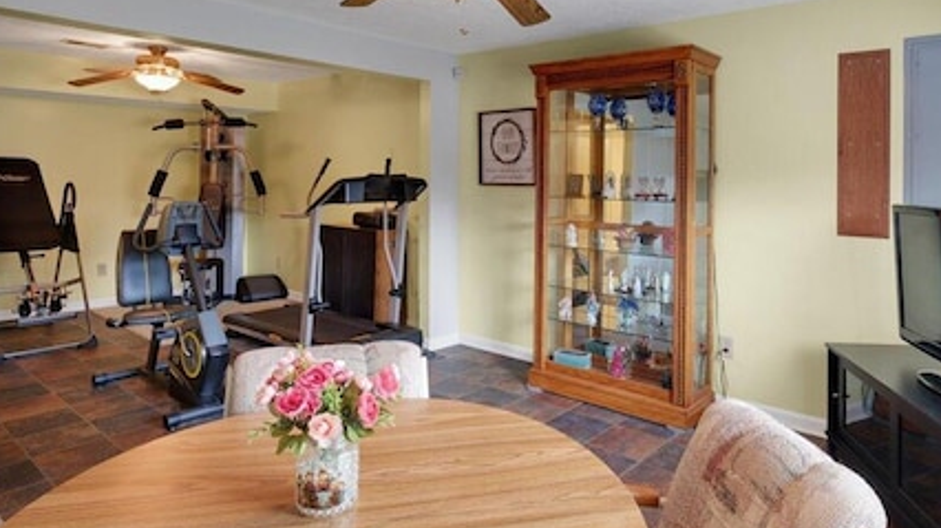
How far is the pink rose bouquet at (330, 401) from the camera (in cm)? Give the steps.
Edges: (259, 395), (400, 395)
True span ~ 29.1 cm
Apparent span = 400 - 259 = 141 px
Focal length ~ 600 px
Distance = focal length * true span / apparent span = 600 * 29.1 / 141 = 123.8 cm
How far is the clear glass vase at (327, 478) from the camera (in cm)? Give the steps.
Edges: (327, 444), (327, 517)
True span ~ 14.7 cm
Apparent span = 517 - 444 = 73 px
Distance = focal length * true span / apparent span = 600 * 14.7 / 73 = 120.8 cm
